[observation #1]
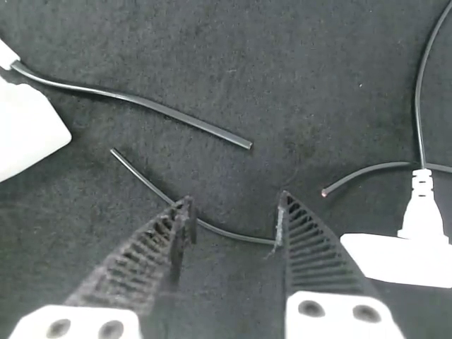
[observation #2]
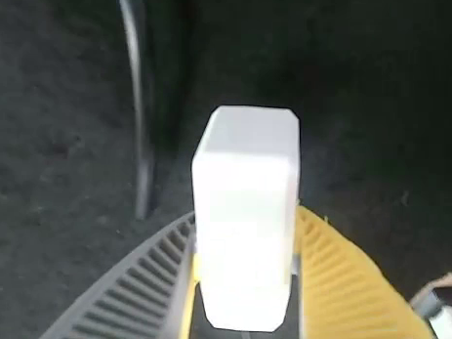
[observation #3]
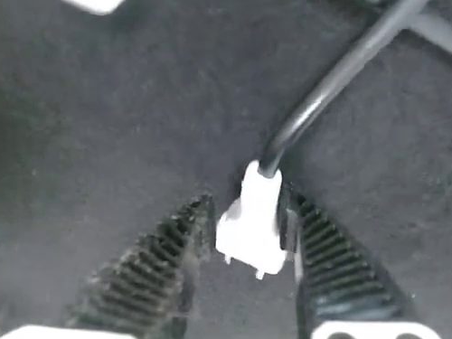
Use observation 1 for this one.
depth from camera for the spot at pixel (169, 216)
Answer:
Approx. 116 millimeters
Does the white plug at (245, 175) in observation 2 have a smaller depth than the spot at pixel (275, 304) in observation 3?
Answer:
Yes
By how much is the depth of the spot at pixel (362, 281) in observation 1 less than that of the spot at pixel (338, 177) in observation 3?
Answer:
34 millimeters
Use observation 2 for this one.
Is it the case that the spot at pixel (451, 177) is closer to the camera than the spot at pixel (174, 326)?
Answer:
No
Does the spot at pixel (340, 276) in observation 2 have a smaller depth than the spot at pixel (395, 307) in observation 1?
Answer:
Yes
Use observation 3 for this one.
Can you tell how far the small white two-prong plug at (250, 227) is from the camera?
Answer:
Approx. 123 millimeters
